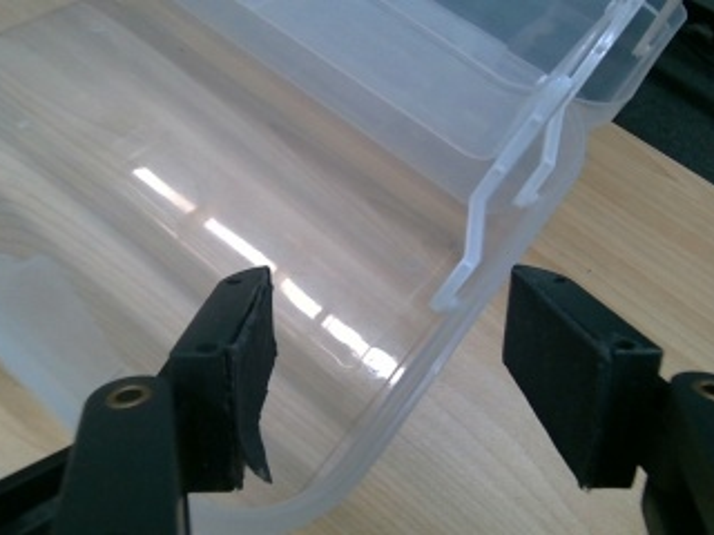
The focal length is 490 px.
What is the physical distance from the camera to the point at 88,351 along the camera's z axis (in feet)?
0.690

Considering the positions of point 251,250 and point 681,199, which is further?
point 681,199

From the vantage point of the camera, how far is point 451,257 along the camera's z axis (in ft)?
0.866

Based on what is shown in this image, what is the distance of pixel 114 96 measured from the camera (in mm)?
276

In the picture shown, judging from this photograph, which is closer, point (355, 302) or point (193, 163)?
point (355, 302)

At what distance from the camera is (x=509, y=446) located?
0.719ft

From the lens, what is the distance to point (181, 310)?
22.5 cm

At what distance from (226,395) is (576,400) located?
0.172 feet

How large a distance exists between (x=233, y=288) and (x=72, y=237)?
0.184m

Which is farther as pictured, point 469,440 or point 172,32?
point 172,32

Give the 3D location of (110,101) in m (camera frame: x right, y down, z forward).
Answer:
(-0.142, -0.096, 0.275)

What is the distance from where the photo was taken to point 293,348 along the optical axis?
0.741 ft

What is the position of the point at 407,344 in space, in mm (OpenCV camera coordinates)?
(24, 37, 236)

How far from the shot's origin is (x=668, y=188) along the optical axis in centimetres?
32.0

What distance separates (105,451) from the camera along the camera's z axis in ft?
0.178

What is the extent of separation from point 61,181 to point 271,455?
0.174 metres

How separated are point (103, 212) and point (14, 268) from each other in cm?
4.7

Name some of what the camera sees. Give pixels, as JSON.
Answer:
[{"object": "clear bin", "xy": [213, 168]}]
